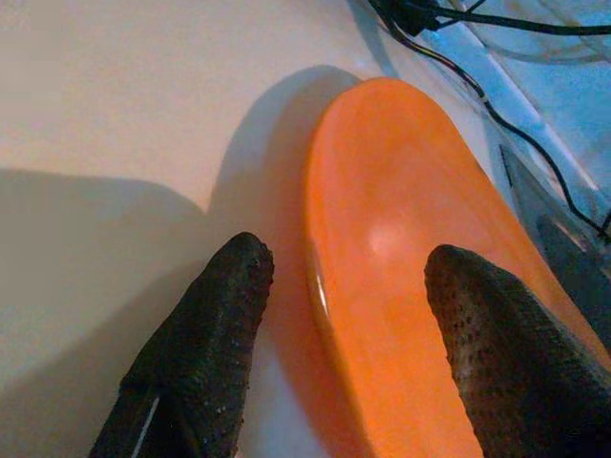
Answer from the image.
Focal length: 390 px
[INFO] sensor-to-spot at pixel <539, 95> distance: 44.4 centimeters
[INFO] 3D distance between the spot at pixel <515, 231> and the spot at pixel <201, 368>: 25.2 centimeters
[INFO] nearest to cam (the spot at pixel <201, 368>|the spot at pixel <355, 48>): The spot at pixel <201, 368>
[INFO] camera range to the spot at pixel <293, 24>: 20.8 centimeters
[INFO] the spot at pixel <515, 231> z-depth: 25.8 centimeters
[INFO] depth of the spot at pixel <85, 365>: 7.9 centimeters
